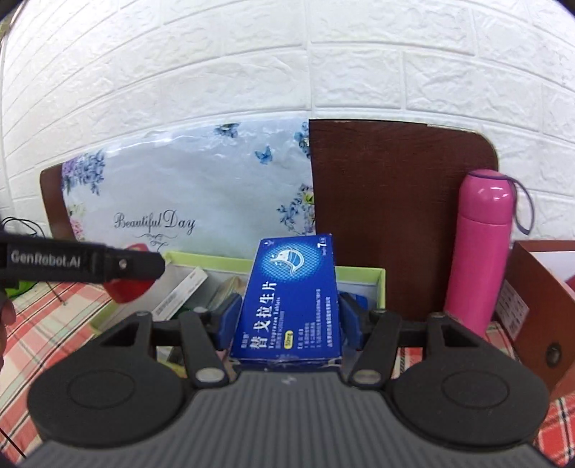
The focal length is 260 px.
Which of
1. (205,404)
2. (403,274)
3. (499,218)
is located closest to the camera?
(205,404)

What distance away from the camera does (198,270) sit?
32.9 cm

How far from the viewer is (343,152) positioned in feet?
0.868

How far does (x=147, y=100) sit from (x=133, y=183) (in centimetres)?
12.4

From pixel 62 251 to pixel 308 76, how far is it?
0.916 feet

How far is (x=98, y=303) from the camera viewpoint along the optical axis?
14.92 inches

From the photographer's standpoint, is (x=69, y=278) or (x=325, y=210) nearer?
(x=69, y=278)

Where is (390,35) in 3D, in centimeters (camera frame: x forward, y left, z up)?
(21.7, -11.1, 21.6)

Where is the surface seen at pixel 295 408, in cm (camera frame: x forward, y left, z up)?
(4.6, -0.1, -3.6)

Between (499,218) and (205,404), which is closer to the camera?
(205,404)

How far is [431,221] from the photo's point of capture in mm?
267

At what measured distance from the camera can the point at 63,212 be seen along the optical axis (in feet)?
1.380

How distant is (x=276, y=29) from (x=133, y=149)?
249 mm

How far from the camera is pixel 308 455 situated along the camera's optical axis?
1.34 inches

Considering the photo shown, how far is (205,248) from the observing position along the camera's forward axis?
0.349 meters

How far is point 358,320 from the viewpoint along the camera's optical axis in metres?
0.096

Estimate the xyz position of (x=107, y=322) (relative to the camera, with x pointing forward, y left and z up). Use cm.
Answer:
(23.3, 19.8, -9.8)

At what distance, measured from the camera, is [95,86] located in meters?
0.318

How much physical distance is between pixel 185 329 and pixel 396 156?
0.824ft

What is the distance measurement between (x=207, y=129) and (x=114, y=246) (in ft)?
0.930

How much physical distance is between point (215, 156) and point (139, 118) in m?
0.158

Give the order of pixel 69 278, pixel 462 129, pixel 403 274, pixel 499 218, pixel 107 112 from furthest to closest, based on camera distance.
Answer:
pixel 107 112, pixel 403 274, pixel 462 129, pixel 499 218, pixel 69 278

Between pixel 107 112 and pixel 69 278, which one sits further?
pixel 107 112
